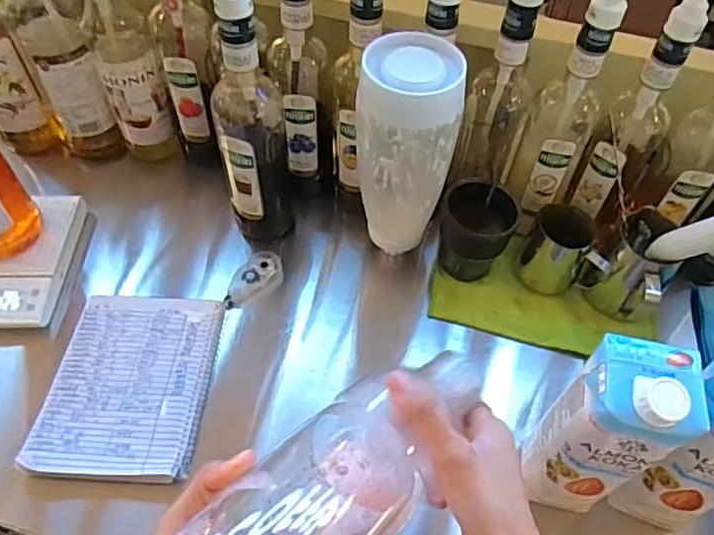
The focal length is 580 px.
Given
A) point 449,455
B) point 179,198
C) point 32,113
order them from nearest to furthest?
point 449,455 → point 32,113 → point 179,198

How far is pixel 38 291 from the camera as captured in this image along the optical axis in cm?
65.5

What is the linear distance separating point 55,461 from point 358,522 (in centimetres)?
32.5

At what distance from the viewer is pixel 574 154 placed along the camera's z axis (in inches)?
25.05

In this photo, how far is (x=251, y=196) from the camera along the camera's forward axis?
0.675 meters

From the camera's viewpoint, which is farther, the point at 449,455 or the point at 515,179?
the point at 515,179

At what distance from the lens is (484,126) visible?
0.668 metres

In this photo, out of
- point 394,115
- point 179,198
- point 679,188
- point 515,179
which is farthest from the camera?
point 179,198

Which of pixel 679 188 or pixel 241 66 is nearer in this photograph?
pixel 241 66

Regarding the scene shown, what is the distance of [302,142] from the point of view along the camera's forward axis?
701 millimetres

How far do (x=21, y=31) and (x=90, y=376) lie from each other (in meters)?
0.391

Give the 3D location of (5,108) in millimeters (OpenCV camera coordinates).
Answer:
(-438, -199, 751)

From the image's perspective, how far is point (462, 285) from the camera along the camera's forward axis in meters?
0.698

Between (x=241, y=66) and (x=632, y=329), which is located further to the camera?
(x=632, y=329)

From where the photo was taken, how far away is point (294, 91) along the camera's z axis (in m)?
0.660

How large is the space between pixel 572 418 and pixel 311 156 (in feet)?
1.479

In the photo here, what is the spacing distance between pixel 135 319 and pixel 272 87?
0.964ft

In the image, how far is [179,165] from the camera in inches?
33.73

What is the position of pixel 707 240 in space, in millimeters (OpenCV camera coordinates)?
(349, -27, 556)

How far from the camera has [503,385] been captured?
128.3 centimetres

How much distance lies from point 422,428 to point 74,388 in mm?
419

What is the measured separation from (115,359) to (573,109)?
561 millimetres

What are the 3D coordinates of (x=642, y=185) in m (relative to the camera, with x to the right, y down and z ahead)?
(0.345, -0.100, 0.678)
